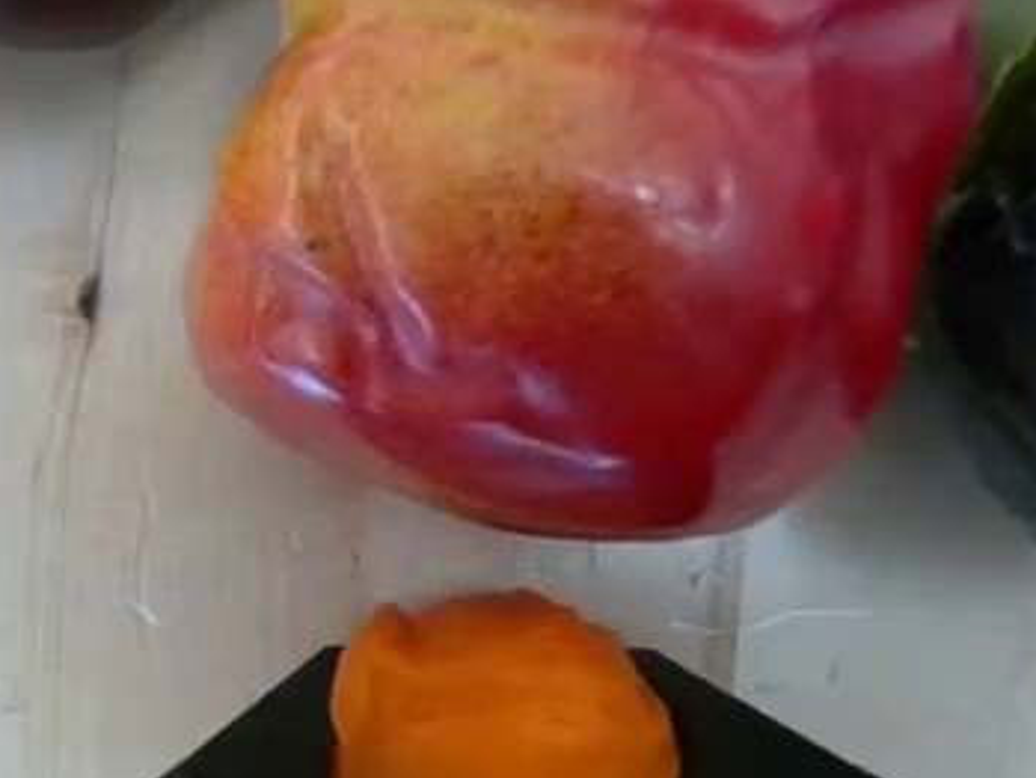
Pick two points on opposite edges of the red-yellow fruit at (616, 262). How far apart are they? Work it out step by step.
Physical size ≈ 5.0 cm
Edge pixels: (194, 262), (918, 262)
Size in the image = 918 - 194 = 724 px
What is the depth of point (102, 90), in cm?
11.0
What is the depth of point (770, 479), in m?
0.068
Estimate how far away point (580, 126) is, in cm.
5.8
